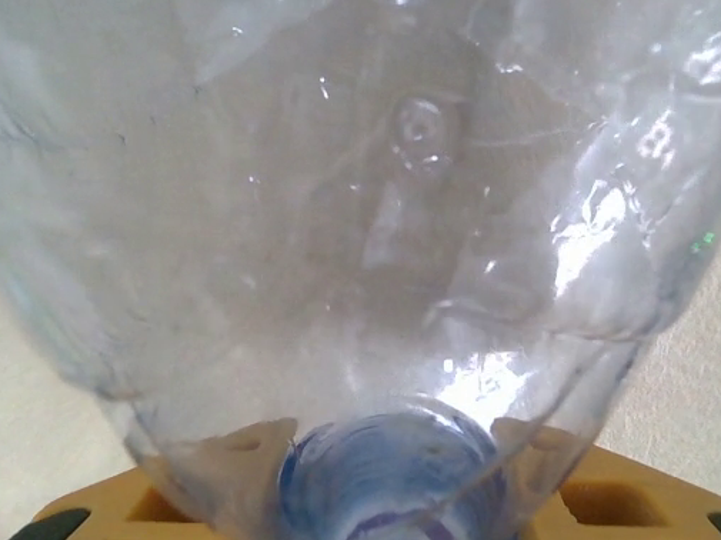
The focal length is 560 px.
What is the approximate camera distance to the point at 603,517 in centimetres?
6.2

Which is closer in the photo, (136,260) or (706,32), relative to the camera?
(706,32)

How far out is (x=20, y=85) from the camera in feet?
0.318

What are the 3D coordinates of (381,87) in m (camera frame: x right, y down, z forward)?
(0.003, -0.029, 0.089)

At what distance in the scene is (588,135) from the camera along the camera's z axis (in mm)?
89

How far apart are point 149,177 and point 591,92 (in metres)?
0.076

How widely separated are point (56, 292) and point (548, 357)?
3.76 inches

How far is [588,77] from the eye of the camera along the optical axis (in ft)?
0.280

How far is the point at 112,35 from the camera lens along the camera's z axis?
9.0 centimetres

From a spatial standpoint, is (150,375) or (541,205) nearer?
(541,205)

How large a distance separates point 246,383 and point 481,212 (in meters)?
0.057

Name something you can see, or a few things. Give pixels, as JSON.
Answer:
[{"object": "clear plastic bottle", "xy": [370, 192]}]

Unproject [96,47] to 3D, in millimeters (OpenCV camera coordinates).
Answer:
(-43, -36, 92)

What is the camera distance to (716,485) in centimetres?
11.6

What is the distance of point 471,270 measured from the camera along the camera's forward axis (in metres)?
0.100

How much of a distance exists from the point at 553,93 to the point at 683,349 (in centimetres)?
5.6

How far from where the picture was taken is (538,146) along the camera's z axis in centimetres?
9.0
